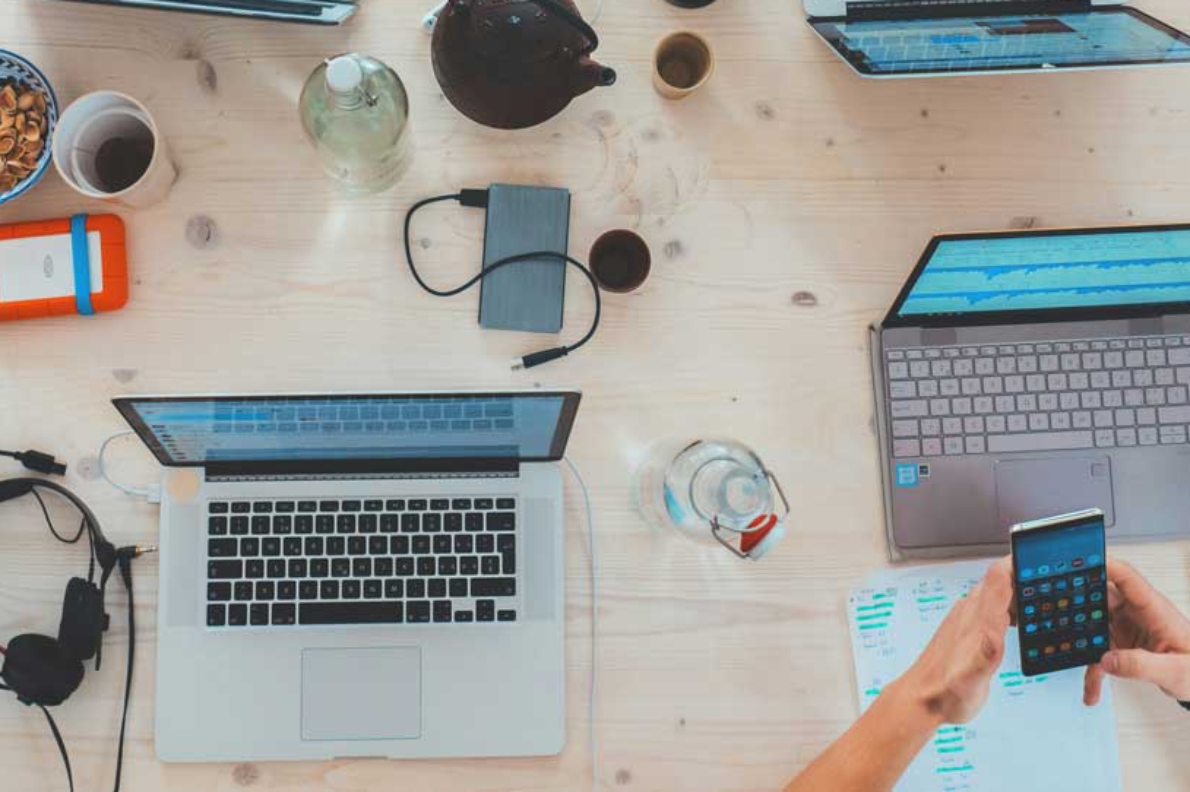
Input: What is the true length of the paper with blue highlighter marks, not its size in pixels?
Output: Approx. 28.7 centimeters
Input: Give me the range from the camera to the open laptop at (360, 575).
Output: Approx. 108.0 centimeters
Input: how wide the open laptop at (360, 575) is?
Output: Approx. 34.2 centimeters
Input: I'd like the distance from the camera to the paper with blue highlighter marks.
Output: Approx. 108.9 centimeters
